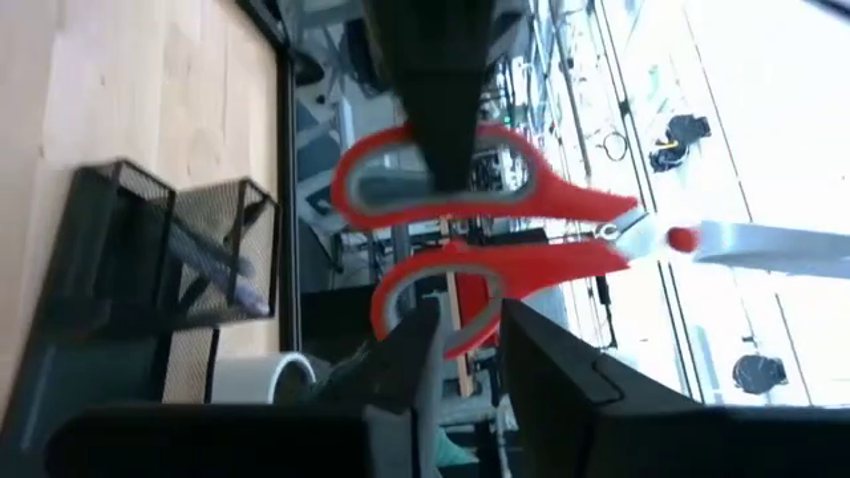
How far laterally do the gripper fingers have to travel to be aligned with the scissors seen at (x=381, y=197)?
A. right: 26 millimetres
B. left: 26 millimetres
B.
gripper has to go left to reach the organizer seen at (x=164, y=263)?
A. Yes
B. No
A.
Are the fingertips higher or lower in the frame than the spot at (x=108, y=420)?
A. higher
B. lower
A.
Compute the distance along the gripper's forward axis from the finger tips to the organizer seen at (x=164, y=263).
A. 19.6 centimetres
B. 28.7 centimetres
A.
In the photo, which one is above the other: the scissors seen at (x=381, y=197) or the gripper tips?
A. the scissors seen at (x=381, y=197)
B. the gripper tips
A.
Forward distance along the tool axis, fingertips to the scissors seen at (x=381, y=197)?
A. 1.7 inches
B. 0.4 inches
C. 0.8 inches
A.
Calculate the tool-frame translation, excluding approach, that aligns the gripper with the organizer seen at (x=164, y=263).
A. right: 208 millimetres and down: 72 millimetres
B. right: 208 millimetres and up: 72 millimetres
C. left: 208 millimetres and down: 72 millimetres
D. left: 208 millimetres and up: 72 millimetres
C.
